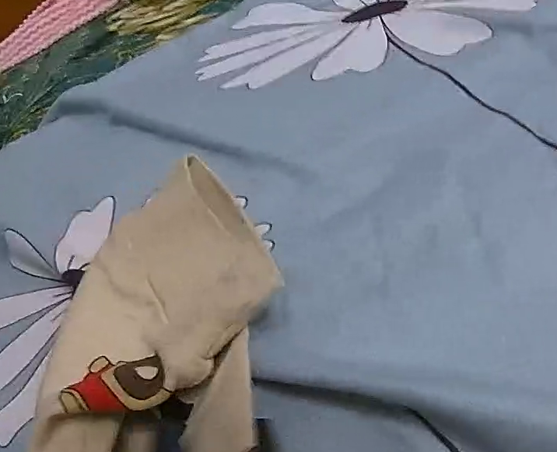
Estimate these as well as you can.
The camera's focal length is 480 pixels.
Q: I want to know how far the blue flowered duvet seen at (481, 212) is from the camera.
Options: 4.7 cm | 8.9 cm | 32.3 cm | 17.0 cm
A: 17.0 cm
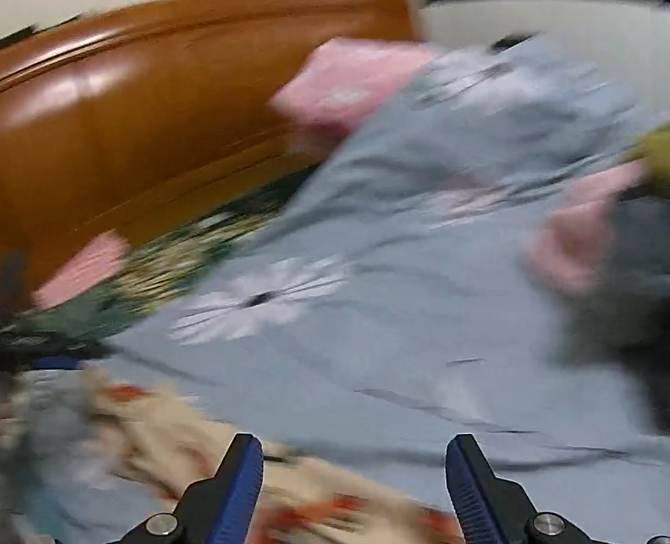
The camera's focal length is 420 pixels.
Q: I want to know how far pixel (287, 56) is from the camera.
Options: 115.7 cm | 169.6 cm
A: 115.7 cm
